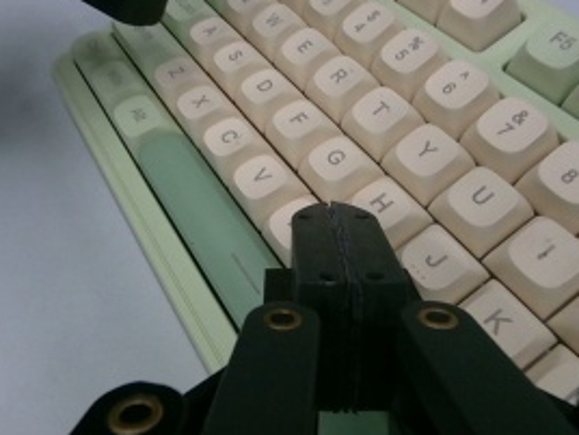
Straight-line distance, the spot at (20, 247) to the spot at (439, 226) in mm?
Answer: 147
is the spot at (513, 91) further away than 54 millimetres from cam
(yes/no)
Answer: Yes
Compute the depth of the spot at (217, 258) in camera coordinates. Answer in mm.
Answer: 122
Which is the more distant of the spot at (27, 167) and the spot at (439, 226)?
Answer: spot at (27, 167)
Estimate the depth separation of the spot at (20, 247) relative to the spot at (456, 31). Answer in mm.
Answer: 30
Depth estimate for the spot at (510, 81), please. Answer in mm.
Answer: 131
